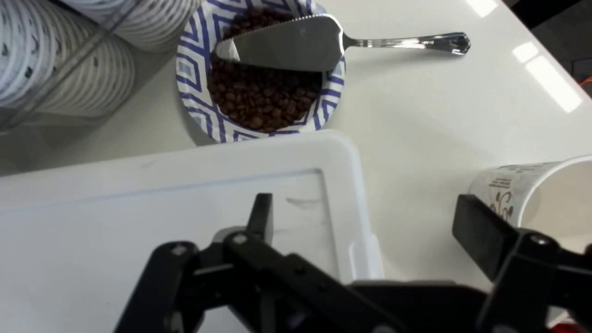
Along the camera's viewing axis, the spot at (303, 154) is 21.1 centimetres out.
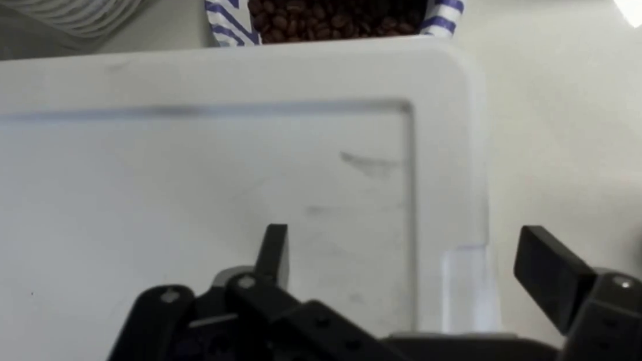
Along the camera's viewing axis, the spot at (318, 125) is 15.4 centimetres out.
